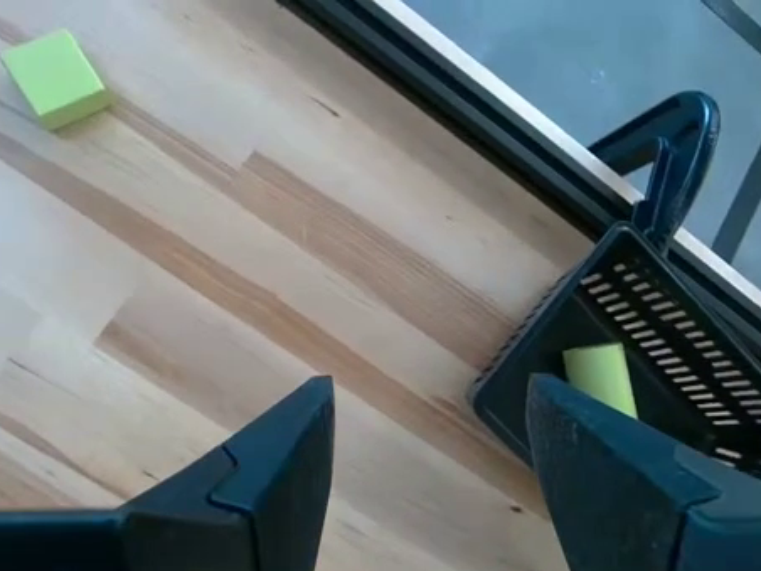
<question>How far would I have to move to get from the green cube at pixel (58,80) to the black basket at pixel (664,364) in a straight line?</question>
<answer>about 32cm</answer>
<question>closer to camera: the green cube at pixel (58,80) or the black basket at pixel (664,364)?</question>
<answer>the green cube</answer>
<question>gripper aperture needed for the green cube at pixel (58,80)?</question>
<answer>about 3cm</answer>
